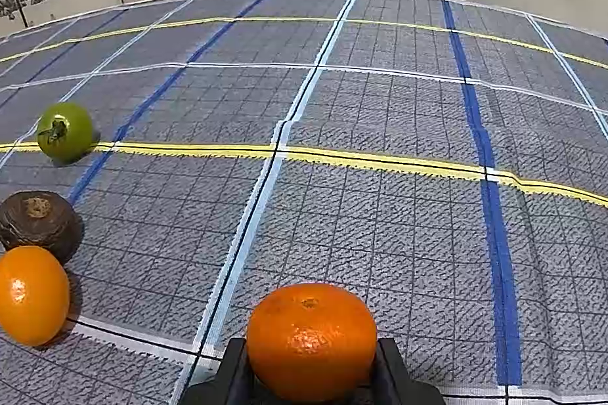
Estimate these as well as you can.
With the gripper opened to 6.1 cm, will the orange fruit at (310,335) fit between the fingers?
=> yes
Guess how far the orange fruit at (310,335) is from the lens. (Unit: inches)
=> 4.0 in
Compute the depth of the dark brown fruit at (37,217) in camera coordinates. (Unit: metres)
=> 0.149 m
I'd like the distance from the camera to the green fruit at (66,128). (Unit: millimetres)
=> 196 mm
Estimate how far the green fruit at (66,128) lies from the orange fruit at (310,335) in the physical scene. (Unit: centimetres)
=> 19.1 cm
